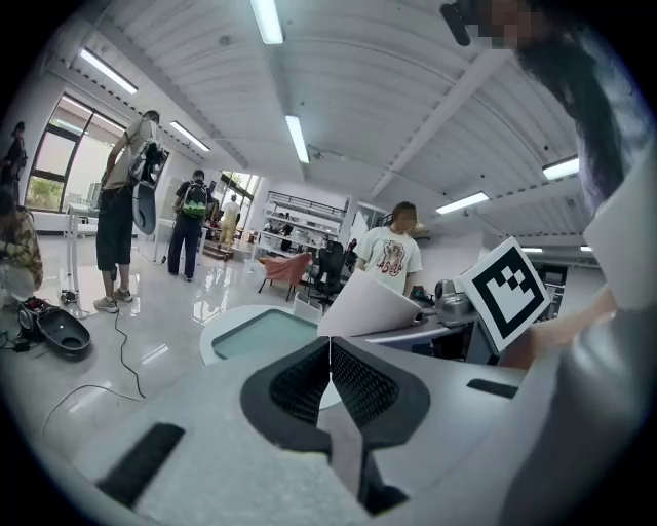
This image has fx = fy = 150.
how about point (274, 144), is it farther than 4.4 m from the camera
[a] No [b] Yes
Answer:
[a] No
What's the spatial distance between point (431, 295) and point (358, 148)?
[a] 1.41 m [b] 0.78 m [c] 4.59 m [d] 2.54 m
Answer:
[c] 4.59 m
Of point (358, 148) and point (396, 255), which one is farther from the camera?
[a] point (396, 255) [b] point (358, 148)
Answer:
[b] point (358, 148)
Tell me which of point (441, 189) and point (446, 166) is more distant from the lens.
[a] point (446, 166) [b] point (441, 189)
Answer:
[b] point (441, 189)
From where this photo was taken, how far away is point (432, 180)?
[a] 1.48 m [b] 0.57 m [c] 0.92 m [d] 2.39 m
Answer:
[d] 2.39 m
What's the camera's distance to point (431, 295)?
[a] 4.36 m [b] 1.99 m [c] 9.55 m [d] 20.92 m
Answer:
[a] 4.36 m
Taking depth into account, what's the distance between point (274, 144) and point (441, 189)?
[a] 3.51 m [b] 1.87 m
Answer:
[a] 3.51 m
